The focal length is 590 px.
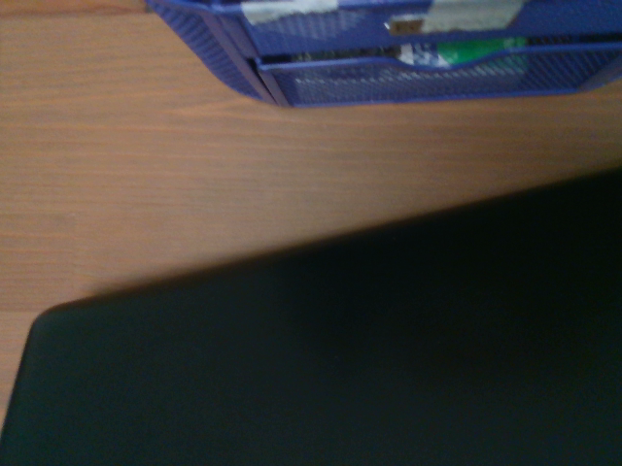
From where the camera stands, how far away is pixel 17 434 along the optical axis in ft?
0.762

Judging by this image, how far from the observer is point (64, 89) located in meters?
0.282

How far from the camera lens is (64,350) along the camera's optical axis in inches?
9.70

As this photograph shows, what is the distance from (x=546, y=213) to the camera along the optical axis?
233mm

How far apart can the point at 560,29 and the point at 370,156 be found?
10.4 centimetres

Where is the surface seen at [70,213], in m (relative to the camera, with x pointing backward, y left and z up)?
(-0.282, 0.115, 0.007)

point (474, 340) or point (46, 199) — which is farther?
point (46, 199)

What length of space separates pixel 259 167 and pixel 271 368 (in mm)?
97

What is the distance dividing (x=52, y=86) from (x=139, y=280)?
0.101m

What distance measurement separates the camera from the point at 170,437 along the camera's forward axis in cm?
21.7

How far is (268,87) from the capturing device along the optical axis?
238 mm

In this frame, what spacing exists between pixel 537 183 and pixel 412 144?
57 millimetres

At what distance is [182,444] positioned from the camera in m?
0.215

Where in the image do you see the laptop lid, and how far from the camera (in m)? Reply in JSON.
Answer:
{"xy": [341, 359], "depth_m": 0.217}

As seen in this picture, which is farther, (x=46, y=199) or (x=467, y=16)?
(x=46, y=199)

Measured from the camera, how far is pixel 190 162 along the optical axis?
27.7cm

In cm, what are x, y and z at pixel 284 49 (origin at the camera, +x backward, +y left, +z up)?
(-19.3, 0.9, 5.8)
